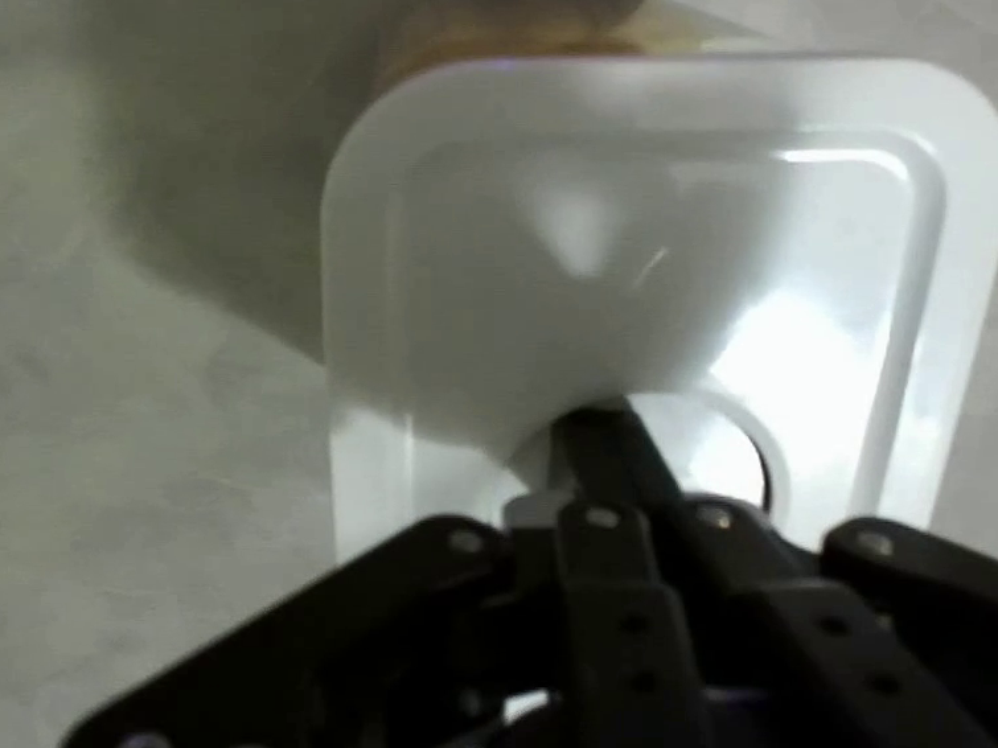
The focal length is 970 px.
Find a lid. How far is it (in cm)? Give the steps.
Location: (499, 243)
Endpoints: (323, 313), (990, 291)
Span in pixels = sqrt((990 - 323)**2 + (313 - 291)**2) = 667 px
Actual span ~ 11.1 cm
Distance = focal length * actual span / span in pixels = 970 * 11.1 / 667 = 16.1 cm
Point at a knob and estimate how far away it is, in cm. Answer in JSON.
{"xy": [709, 448], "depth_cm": 17.4}
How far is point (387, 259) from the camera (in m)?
0.15
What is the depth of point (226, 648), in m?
0.10
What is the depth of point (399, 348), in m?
0.16
